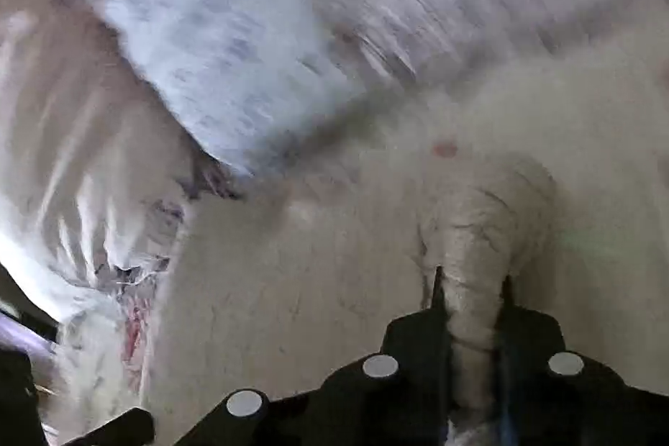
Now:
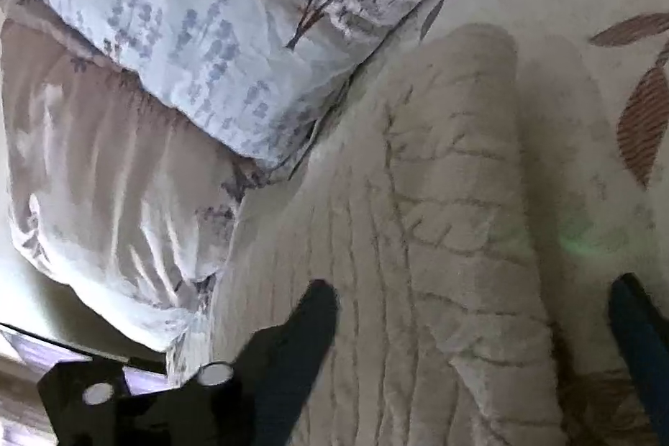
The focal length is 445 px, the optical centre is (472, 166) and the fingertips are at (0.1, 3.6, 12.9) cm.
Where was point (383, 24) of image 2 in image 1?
[419, 77]
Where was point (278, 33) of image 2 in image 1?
[302, 47]
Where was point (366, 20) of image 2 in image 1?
[405, 67]
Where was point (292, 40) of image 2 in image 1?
[315, 59]
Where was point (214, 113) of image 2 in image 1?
[195, 105]
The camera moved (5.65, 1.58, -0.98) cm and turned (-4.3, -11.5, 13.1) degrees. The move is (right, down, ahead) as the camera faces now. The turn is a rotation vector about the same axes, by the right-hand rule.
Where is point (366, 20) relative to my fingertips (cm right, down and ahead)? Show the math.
Same point in image 1: (405, 67)
Lens distortion: small
Without the rotation = (405, 67) rotated by (4.3, 11.5, -13.1) degrees = (469, 41)
Parallax in x = 469 - 366 = 103 px
Pixels from centre = 469 - 472 = -3 px
Depth = (focal length * move right - pixels from centre * move ahead) / parallax = (445 * 5.65 - (-3) * (-0.98)) / 103 = (2514.25 - 2.94) / 103 = 2511.31 / 103 = 24.4 cm
Right of the camera: about -6.2 cm
Down from the camera: about -8.5 cm
Offset = (right, down, depth) - fingertips = (-6.2, -8.5, 24.4) - (0.1, 3.6, 12.9) = (-6.3, -12.1, 11.5) cm
Between the fingers? no
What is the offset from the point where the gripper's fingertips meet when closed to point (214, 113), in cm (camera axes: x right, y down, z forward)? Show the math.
Same point in image 1: (195, 105)
Lens distortion: large, but it has little effect on this depth
Without the rotation = (195, 105) rotated by (4.3, 11.5, -13.1) degrees = (295, 128)
Parallax in x = 295 - 214 = 81 px
Pixels from centre = 295 - 472 = -177 px
Depth = (focal length * move right - pixels from centre * move ahead) / parallax = (445 * 5.65 - (-177) * (-0.98)) / 81 = (2514.25 - 173.46) / 81 = 2340.79 / 81 = 28.9 cm
Right of the camera: about -19.2 cm
Down from the camera: about -4.0 cm
Offset = (right, down, depth) - fingertips = (-19.2, -4.0, 28.9) - (0.1, 3.6, 12.9) = (-19.3, -7.6, 16.0) cm
Between the fingers? no
